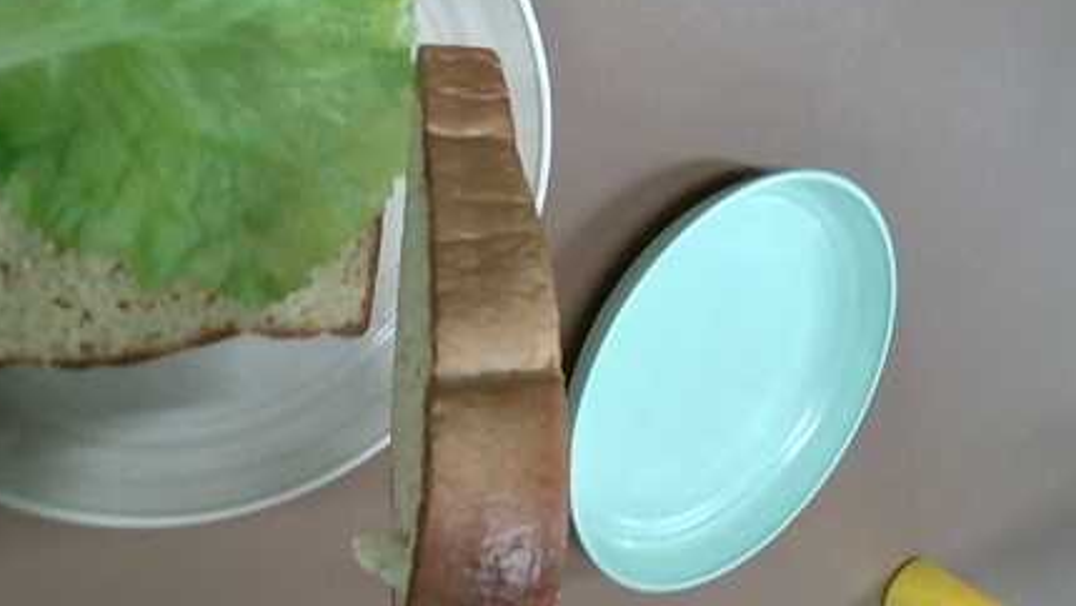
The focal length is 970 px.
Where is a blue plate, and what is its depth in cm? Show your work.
Position in the image: (729, 369)
Edge pixels: (608, 573), (845, 178)
Size in the image = sqrt((845 - 608)^2 + (573 - 178)^2) = 461 px
Actual size: about 19.7 cm
Depth = focal length * actual size / size in the image = 970 * 19.7 / 461 = 41.5 cm
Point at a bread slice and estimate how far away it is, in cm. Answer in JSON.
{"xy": [474, 549], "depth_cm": 11.3}
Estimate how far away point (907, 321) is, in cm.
53.7
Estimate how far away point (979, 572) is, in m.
0.75
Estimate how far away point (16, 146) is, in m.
0.17
